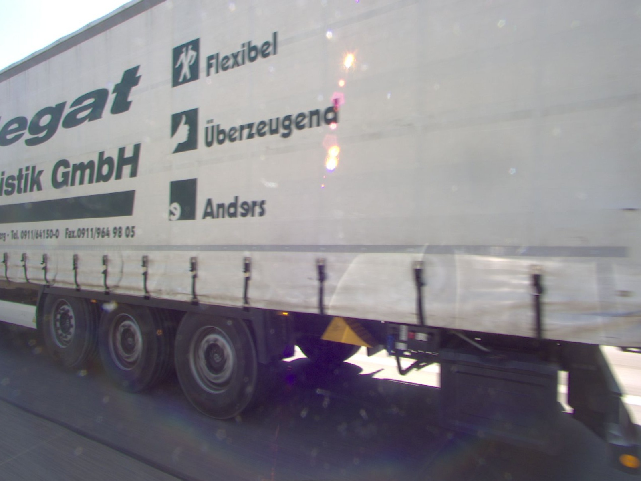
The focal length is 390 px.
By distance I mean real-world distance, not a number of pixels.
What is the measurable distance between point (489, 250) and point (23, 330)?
8.50m

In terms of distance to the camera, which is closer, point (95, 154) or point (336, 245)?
point (336, 245)

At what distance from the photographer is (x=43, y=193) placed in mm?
4980

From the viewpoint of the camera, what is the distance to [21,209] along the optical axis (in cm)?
526

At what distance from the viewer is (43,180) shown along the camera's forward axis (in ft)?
16.2

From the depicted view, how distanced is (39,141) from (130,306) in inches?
97.8

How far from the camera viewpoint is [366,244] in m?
2.58

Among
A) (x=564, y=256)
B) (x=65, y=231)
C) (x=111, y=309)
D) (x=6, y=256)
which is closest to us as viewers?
(x=564, y=256)

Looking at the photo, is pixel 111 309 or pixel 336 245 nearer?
pixel 336 245

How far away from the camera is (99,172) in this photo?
4.34m

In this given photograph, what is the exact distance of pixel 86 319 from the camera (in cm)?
462

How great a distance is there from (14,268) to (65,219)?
1.46 meters

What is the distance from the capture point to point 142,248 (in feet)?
12.9

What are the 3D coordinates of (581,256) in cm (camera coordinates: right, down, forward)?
(132, 8, 204)

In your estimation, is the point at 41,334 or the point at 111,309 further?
the point at 41,334

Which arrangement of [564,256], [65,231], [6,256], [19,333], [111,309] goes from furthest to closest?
[19,333] > [6,256] > [65,231] > [111,309] > [564,256]

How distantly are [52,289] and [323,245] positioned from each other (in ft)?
17.6

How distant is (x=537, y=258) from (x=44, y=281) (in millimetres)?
5499

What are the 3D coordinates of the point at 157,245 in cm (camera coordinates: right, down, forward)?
(-159, 5, 378)

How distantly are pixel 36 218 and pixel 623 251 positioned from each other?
6.09 meters

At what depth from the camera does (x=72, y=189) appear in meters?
4.63

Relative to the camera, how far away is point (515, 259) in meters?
2.37

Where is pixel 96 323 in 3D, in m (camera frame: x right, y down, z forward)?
(-2.63, 0.94, 4.51)
